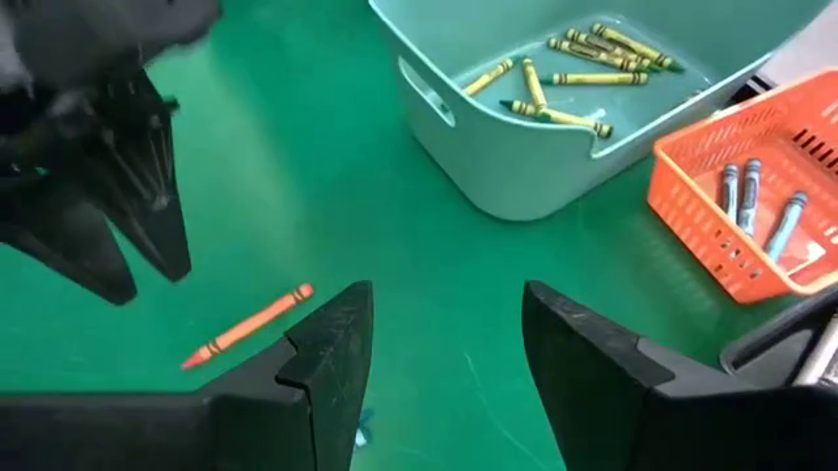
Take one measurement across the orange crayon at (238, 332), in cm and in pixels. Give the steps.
Physical span ~ 9.5 cm
Edges: (182, 367), (312, 286)
Apparent span = sqrt((312 - 182)**2 + (367 - 286)**2) = 153 px
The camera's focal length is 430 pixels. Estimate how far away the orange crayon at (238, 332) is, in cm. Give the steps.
Distance = focal length * physical span / apparent span = 430 * 9.5 / 153 = 26.7 cm
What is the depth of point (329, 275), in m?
0.295
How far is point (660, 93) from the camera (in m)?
0.352
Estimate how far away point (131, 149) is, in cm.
17.6
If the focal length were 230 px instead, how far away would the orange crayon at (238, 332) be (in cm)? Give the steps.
Distance = focal length * physical span / apparent span = 230 * 9.5 / 153 = 14.3 cm
